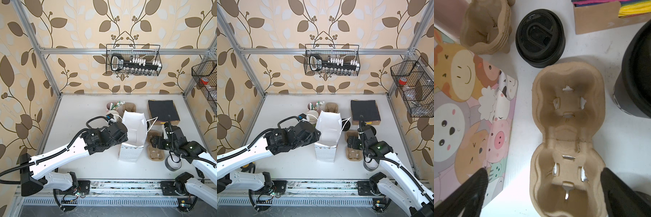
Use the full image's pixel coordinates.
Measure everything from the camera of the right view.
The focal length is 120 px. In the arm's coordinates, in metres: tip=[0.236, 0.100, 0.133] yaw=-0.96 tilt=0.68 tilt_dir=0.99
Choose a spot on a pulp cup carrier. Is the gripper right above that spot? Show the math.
Pulp cup carrier: at (567, 122)
Going straight down, the gripper lands at: (559, 152)
Gap right in the picture: about 0.012 m
Gap up in the picture: about 0.042 m
Picture right, in the arm's axes = (cos(yaw), sin(yaw)) = (cos(-0.96), sin(-0.96)) = (0.574, -0.819)
Picture up, in the arm's axes = (-sin(yaw), cos(yaw)) = (0.819, 0.574)
Move = gap right * picture right + gap up * picture up = 0.012 * (0.574, -0.819) + 0.042 * (0.819, 0.574) = (0.041, 0.014) m
Goal = tip + move = (0.236, 0.100) + (0.041, 0.014) = (0.277, 0.114) m
Length of the move = sqrt(0.041^2 + 0.014^2) = 0.043 m
Lined up (within 0.02 m)? 0.043 >= 0.02, so no
